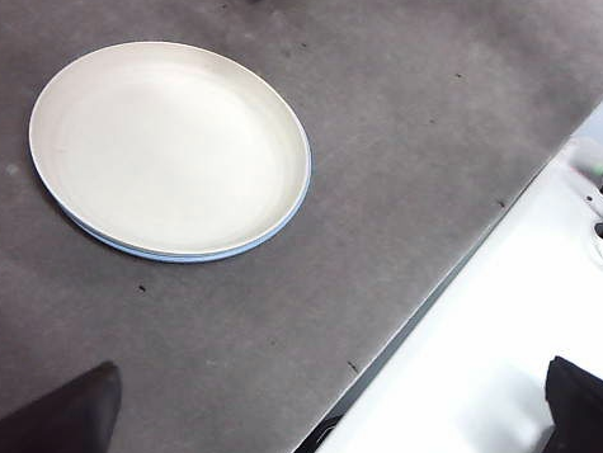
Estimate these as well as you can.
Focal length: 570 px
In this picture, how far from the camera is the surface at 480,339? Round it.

About 44 cm

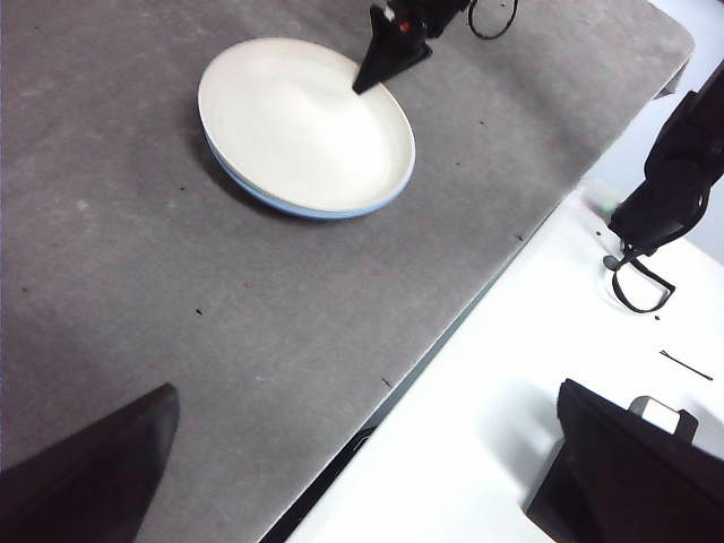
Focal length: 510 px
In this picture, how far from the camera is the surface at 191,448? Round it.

About 35 cm

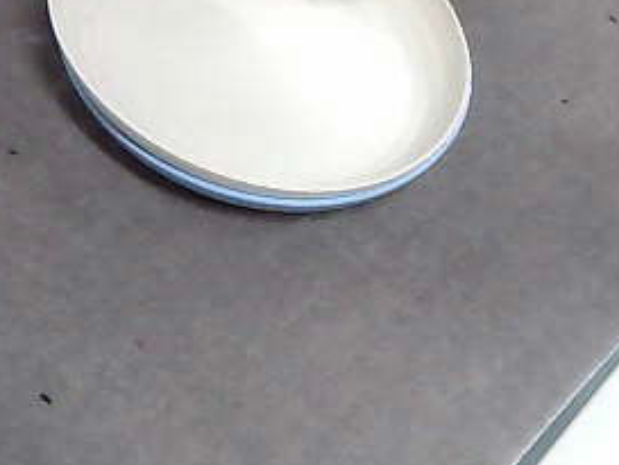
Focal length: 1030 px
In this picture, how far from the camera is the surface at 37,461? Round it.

About 39 cm

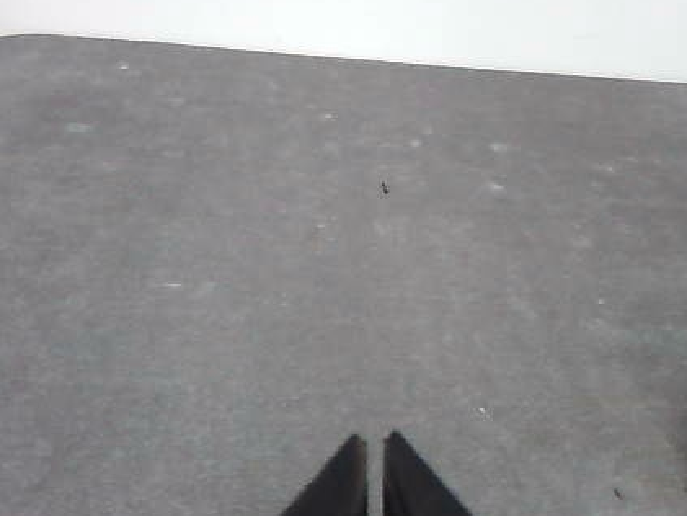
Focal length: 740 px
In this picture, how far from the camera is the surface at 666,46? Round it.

About 69 cm

